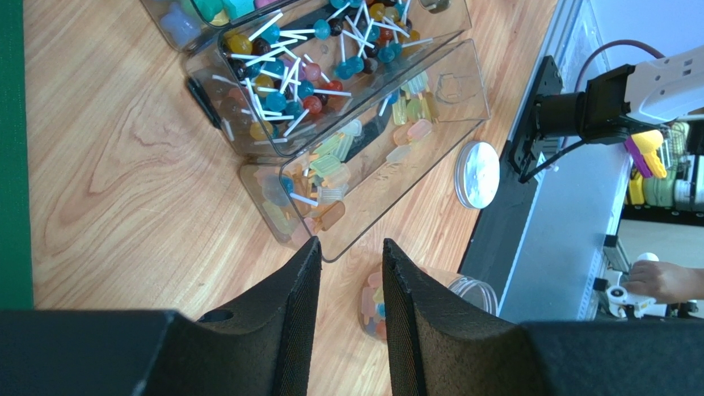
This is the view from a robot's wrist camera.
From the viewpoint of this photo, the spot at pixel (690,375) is 30 millimetres away.
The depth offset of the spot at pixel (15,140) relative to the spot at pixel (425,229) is -231 millimetres.
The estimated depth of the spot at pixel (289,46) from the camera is 281 millimetres.
